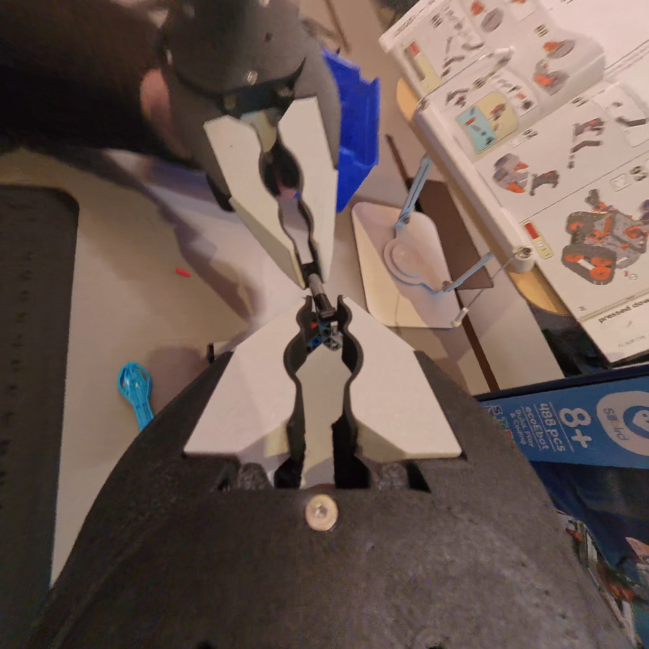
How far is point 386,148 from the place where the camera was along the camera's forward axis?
1.823 ft

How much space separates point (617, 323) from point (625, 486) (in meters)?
0.129

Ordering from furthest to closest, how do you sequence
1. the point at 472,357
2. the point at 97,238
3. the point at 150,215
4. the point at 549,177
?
1. the point at 472,357
2. the point at 150,215
3. the point at 97,238
4. the point at 549,177

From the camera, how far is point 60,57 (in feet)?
0.771

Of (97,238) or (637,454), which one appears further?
(97,238)

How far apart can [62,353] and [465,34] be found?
1.702 ft

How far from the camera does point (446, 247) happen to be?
1.632ft

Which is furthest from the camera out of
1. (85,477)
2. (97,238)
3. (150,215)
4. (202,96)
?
(150,215)

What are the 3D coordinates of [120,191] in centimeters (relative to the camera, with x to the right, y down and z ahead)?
(-25.0, -16.3, 33.5)

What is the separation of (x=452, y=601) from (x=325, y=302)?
0.113m

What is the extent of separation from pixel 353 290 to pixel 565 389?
253 mm

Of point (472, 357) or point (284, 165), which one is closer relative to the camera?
point (284, 165)

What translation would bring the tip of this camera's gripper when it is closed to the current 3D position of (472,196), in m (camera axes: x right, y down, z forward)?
(0.148, -0.114, 0.121)

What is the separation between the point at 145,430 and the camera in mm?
67

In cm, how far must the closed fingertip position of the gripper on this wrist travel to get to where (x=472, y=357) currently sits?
35.6

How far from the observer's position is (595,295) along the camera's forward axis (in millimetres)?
240

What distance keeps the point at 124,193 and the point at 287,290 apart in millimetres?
230

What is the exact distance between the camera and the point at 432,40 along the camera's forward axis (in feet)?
1.000

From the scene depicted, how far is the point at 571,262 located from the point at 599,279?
1.00 inches

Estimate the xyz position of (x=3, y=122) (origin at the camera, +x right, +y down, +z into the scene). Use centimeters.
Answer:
(-33.9, -21.3, 28.7)

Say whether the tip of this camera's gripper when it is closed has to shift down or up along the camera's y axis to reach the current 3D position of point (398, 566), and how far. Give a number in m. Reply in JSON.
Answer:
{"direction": "down", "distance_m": 0.053}

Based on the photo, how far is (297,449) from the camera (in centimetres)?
27.5

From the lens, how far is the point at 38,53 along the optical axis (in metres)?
0.232

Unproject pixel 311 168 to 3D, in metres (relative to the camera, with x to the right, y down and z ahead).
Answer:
(-0.008, -0.089, 0.155)

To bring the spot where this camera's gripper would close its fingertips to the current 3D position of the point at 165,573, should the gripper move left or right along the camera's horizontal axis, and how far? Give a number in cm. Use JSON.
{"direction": "left", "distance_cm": 2.5}

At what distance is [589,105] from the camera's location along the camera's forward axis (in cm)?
24.5

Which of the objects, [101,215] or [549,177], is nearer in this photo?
[549,177]
